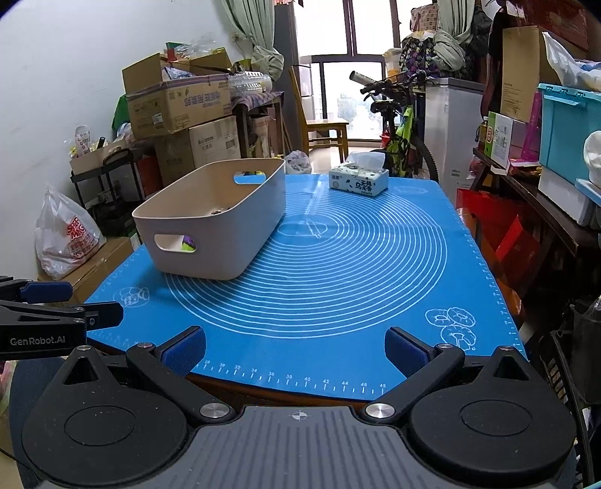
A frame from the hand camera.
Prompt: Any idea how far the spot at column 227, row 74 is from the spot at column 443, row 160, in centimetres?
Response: 130.7 cm

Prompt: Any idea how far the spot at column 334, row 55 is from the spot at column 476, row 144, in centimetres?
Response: 227.3 cm

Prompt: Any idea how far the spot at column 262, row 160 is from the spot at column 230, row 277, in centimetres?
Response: 29.9 cm

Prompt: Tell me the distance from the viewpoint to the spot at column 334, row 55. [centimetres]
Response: 258.8 cm

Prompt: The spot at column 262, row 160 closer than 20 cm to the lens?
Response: No

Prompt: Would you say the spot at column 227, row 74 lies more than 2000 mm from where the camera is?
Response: No

